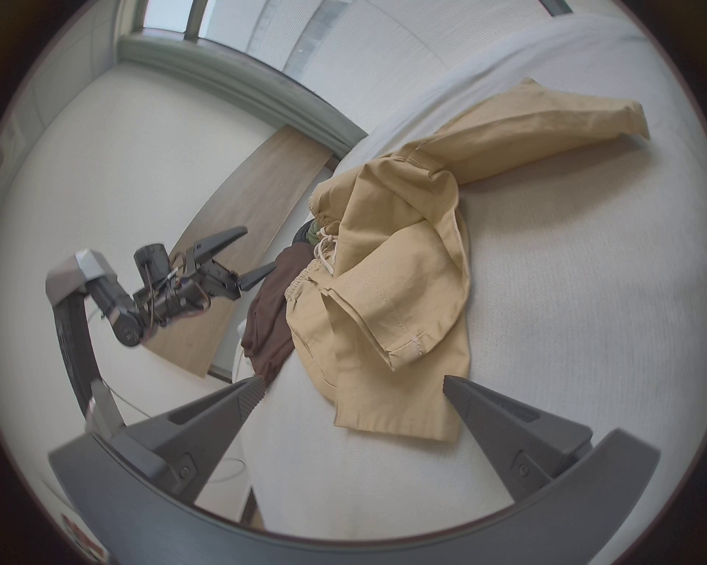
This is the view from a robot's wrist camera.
The nearer to the camera, of the spot at pixel (354, 285) and the spot at pixel (297, 340), is the spot at pixel (354, 285).
From the viewpoint of this photo, the spot at pixel (375, 184) is 16.9 cm away.
The Euclidean distance from the spot at pixel (297, 340) to the spot at pixel (342, 179) measures 23.0 cm.
Relative to the camera, the spot at pixel (220, 237) sits at a depth of 19.8 cm.
Relative to the camera, the spot at pixel (276, 323) sits at a depth of 36.2 cm.
The estimated depth of the spot at pixel (342, 179) from the camera is 23.3 cm.
Measured point to point, the spot at pixel (354, 285) and the spot at pixel (375, 184) are 10.5 cm apart.
Seen from the camera, the spot at pixel (470, 165) lies at a depth of 12.3 cm.
